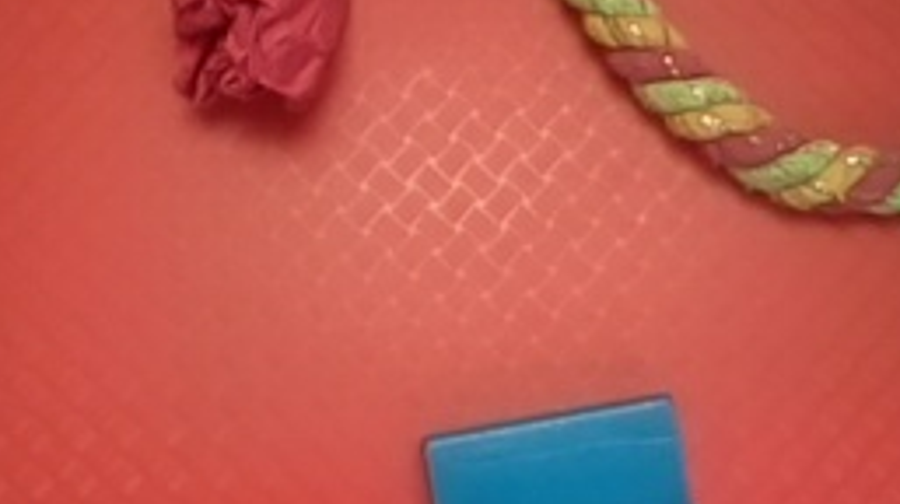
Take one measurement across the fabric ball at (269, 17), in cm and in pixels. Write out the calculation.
Actual size ≈ 4.0 cm
Edges: (173, 17), (348, 17)
Apparent size = 348 - 173 = 175 px
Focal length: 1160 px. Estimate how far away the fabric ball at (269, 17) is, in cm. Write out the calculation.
Depth = focal length × actual size / apparent size = 1160 × 4.0 / 175 = 26.5 cm
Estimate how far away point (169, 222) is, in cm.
29.1
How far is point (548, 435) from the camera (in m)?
0.280
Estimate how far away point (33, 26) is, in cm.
29.4
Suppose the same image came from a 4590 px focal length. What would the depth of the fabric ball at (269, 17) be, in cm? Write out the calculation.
Depth = focal length × actual size / apparent size = 4590 × 4.0 / 175 = 104.9 cm
